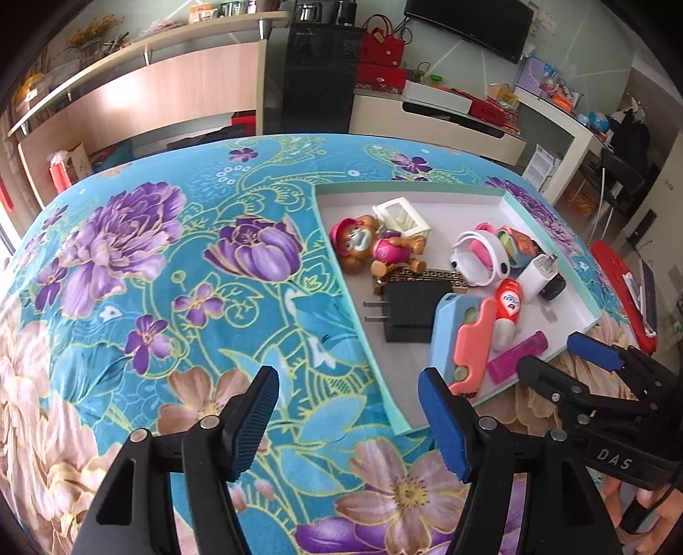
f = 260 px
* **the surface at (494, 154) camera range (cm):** 139
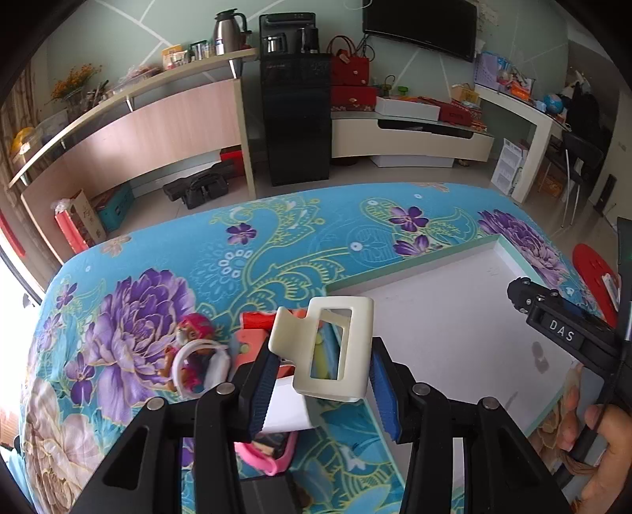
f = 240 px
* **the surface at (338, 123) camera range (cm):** 106
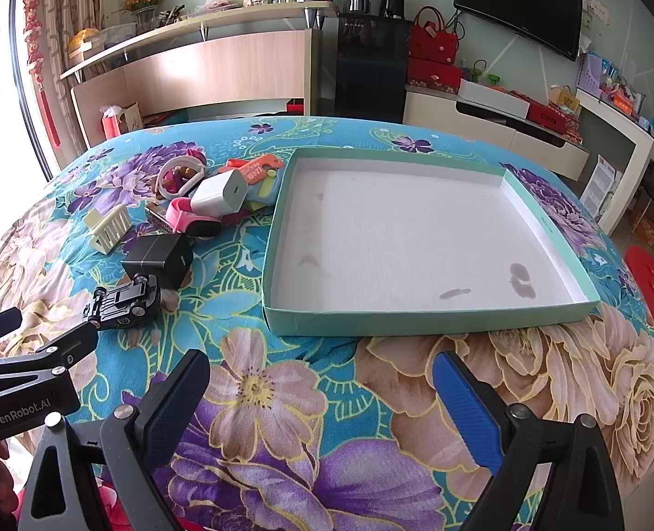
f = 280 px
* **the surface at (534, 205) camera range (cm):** 27
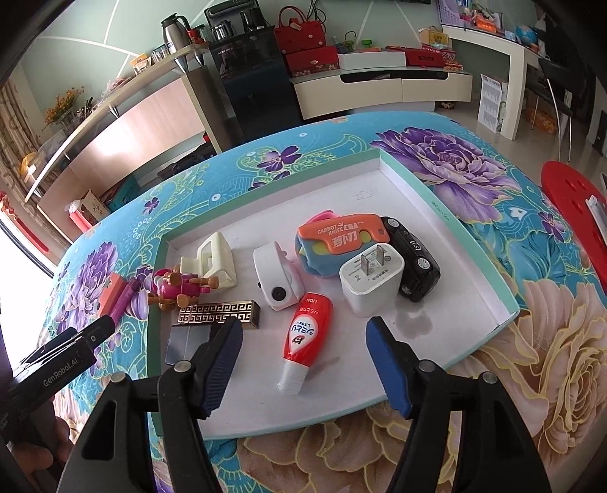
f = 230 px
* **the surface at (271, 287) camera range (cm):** 16
